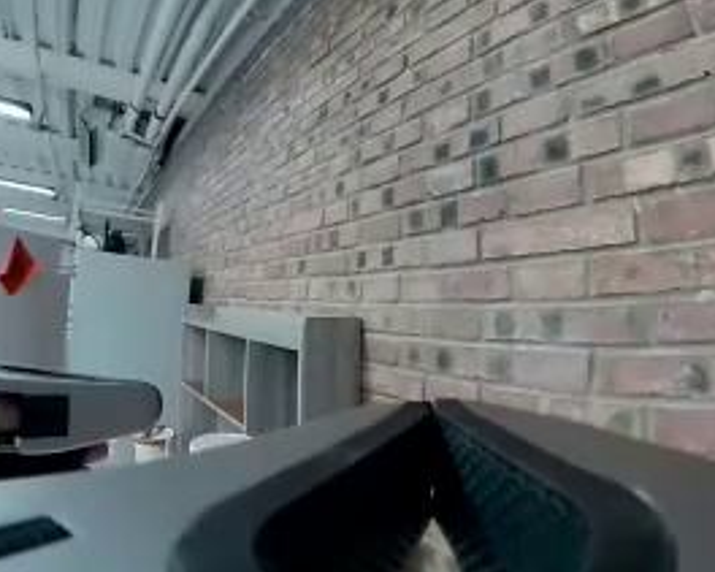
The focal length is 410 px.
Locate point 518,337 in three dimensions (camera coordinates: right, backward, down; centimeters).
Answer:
(21.6, -53.4, 7.5)

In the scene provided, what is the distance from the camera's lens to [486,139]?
0.587 meters

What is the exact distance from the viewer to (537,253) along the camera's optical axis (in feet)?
1.678

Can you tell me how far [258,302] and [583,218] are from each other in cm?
105.4

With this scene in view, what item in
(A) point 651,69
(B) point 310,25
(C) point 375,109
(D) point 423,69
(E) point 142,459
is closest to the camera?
(A) point 651,69

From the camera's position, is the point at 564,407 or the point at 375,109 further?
the point at 375,109

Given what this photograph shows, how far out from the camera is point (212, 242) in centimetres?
184.3

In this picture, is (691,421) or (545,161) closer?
(691,421)

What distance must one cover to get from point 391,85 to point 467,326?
539mm

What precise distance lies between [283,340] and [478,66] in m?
0.625

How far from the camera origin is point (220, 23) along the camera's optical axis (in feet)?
5.177

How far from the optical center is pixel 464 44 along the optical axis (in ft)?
2.066

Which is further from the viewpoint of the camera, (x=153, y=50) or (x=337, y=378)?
(x=153, y=50)

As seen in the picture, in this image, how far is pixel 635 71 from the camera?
38.4 centimetres

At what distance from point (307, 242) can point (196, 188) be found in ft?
4.972

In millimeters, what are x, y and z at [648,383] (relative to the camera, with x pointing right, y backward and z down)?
(313, -386, 120)

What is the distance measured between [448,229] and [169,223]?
109.35 inches

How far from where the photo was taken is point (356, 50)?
94.3 centimetres

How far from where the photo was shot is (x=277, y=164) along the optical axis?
1286mm

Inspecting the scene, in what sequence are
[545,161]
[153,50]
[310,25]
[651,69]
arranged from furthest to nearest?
1. [153,50]
2. [310,25]
3. [545,161]
4. [651,69]

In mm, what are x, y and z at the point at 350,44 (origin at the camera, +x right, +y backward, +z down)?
(-35, -974, -634)

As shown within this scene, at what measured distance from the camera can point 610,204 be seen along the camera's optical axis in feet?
1.395

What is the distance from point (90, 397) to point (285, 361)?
2.742 ft
